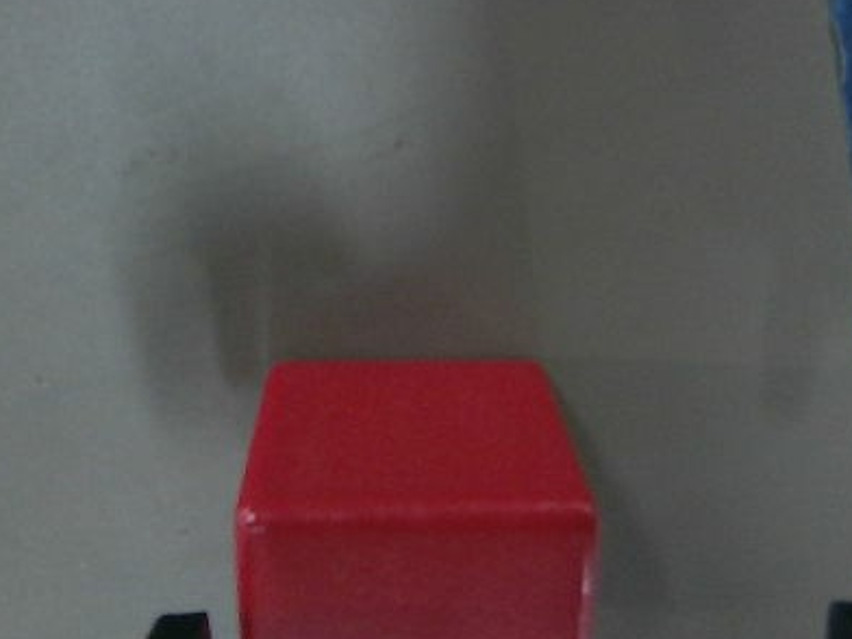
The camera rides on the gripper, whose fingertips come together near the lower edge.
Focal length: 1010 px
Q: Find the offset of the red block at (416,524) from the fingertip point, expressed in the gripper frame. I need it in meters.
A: 0.015 m left, 0.026 m up and 0.024 m back to reach the red block at (416,524).
